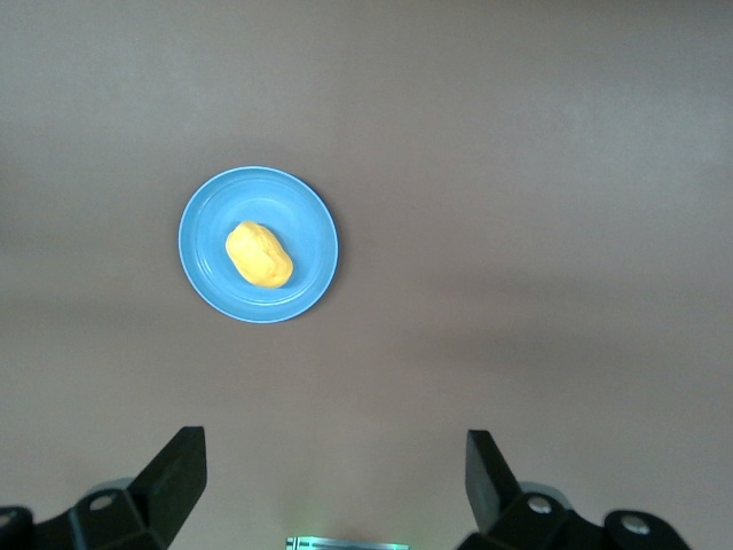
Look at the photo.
Q1. Which would use up more space in a suitcase: the blue plate at (270, 197) or the yellow potato?
A1. the blue plate

Q2. For the yellow potato to be kept by the crop, which half of the frame should be trimmed off, left or right?
A2. right

Q3. Which border of the image, right or left, is farther from the yellow potato?
A3. right

Q4. Would a negative result for the width of the blue plate at (270, 197) minus the width of the yellow potato indicate a calculation mistake?
A4. yes

